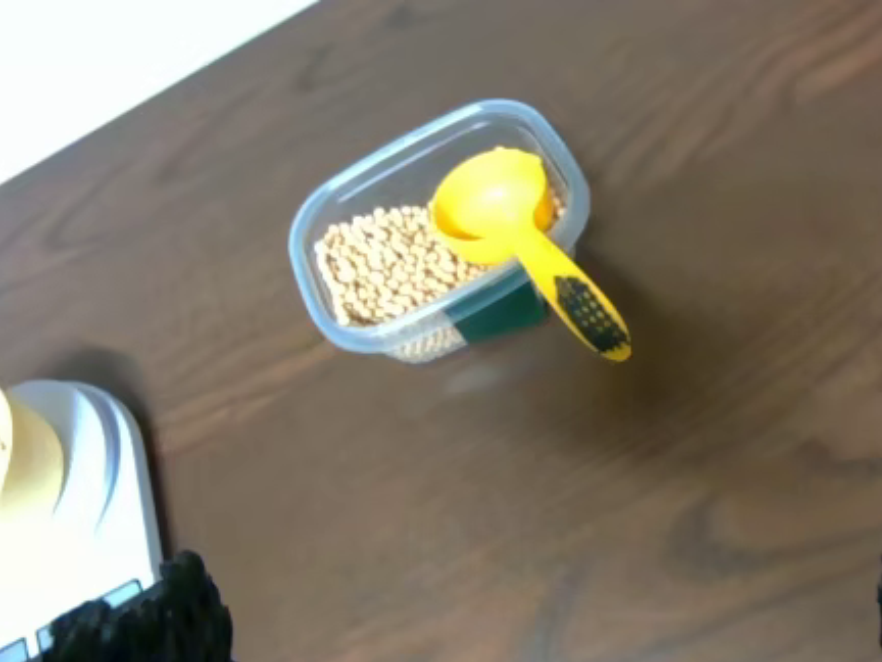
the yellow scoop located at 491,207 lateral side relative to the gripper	left
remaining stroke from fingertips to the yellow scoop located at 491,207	29.7 centimeters
